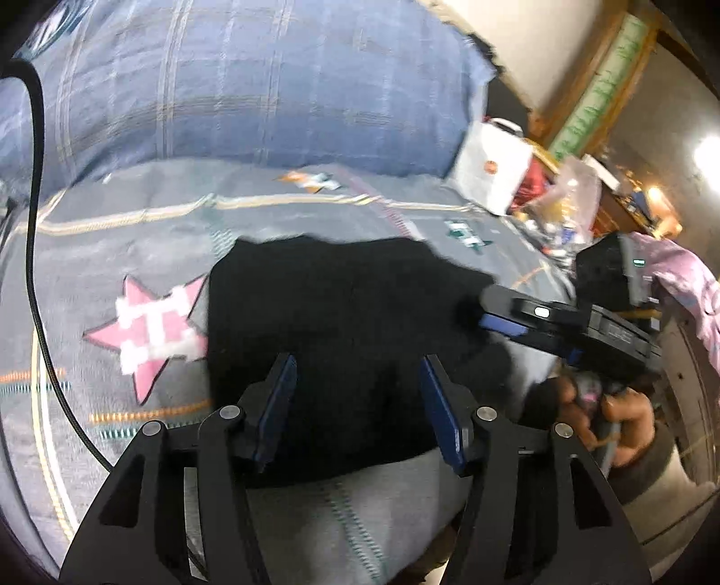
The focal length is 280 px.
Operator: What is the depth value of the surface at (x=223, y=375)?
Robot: 143mm
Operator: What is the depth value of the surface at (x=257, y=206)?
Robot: 274mm
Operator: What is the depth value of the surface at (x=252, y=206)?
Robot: 271mm
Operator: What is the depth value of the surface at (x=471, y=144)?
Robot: 591mm
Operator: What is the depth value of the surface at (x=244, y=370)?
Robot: 146mm
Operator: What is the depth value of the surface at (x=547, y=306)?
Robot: 139mm
